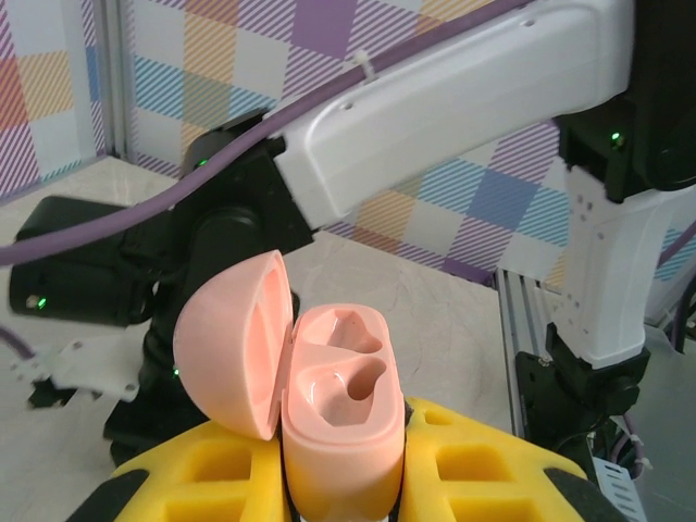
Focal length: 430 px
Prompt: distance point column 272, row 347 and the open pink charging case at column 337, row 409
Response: 0.6 inches.

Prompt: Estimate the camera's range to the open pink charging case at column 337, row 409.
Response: 2.9 inches.

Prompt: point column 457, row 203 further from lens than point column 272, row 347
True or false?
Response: True.

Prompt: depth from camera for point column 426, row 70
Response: 7.9 inches.

